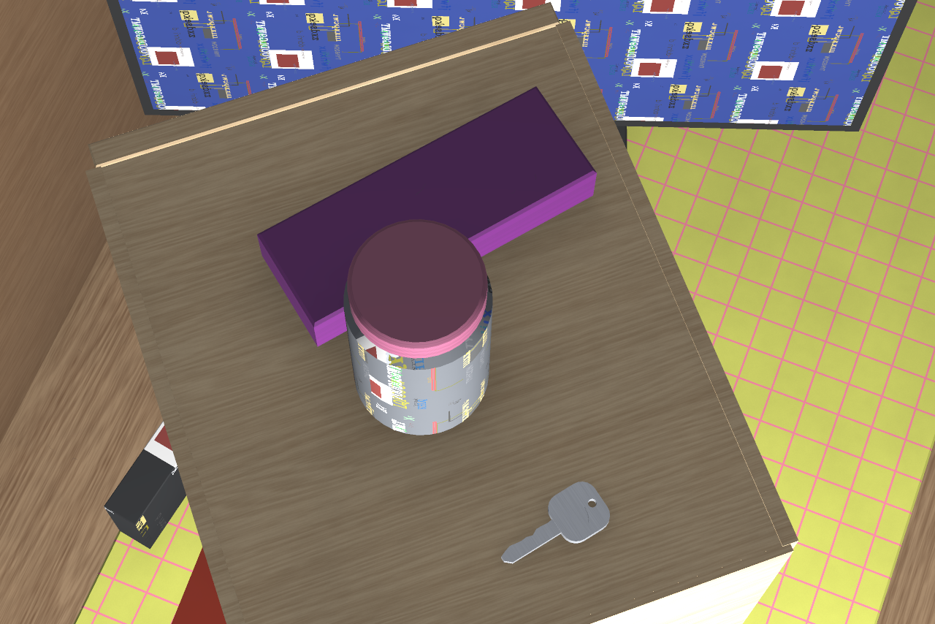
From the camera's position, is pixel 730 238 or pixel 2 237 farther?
pixel 2 237

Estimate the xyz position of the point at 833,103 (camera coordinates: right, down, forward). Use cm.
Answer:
(29.4, -16.8, 143.8)

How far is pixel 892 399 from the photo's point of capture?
57.91 inches

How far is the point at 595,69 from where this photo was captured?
1.396m

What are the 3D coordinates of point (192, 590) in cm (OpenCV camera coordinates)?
(-21.6, 21.8, 140.6)

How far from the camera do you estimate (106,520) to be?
209.0 centimetres

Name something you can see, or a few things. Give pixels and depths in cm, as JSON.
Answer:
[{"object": "box", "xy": [148, 492], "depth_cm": 136.2}, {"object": "key", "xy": [565, 520], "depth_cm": 80.8}]

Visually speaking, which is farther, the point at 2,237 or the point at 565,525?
the point at 2,237

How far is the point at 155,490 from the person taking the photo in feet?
4.470

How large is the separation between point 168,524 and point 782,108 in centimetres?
59.6

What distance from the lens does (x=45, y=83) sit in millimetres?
1875

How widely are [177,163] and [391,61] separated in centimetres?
11.9

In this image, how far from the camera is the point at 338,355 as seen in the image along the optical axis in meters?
0.840

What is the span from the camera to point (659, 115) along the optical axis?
146.3cm

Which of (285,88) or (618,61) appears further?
(618,61)

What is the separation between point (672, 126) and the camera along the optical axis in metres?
1.481

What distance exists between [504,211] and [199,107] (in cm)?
68.4

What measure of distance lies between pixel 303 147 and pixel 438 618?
243mm
